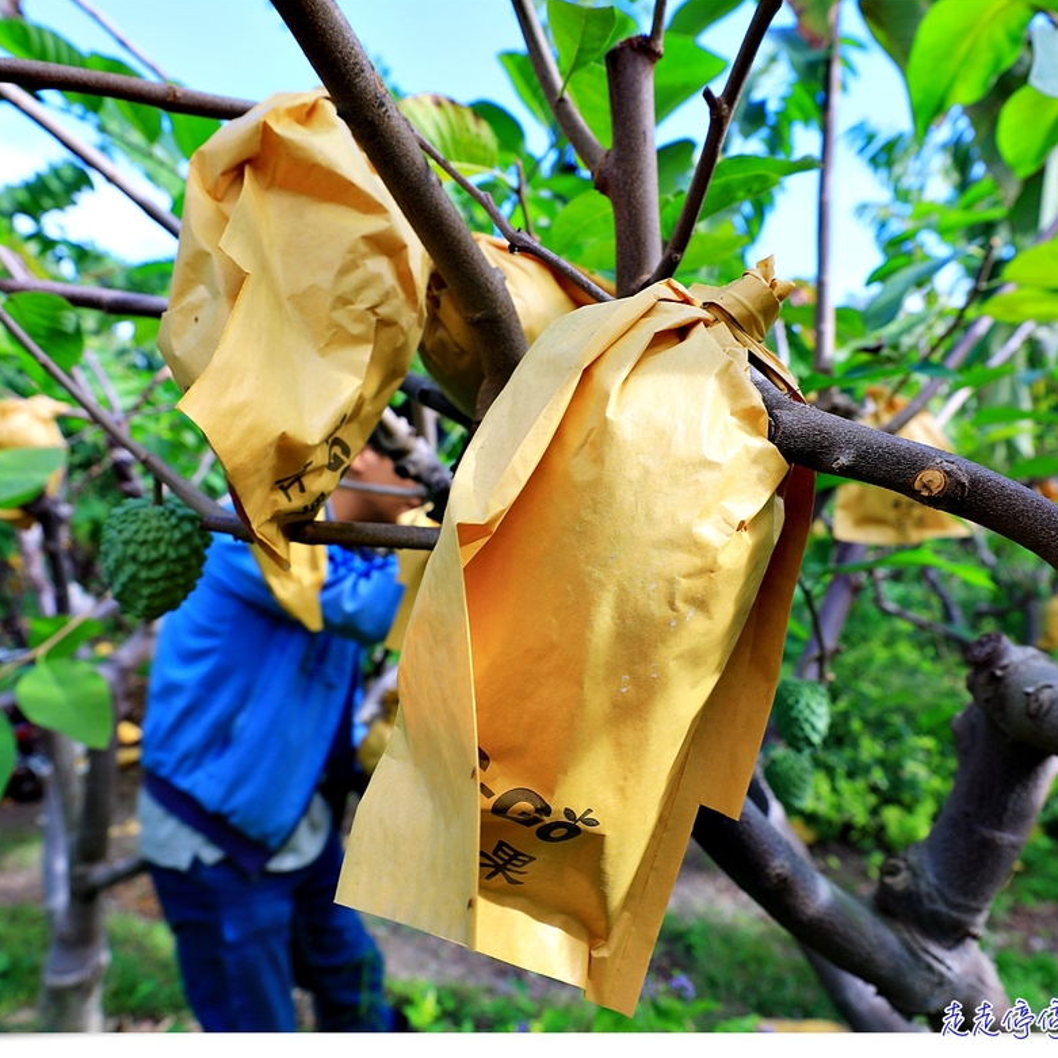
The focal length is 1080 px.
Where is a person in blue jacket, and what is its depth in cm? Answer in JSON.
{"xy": [266, 778], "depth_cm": 186.9}
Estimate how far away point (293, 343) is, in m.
0.719
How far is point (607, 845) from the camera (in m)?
0.607
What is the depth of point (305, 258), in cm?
72.8
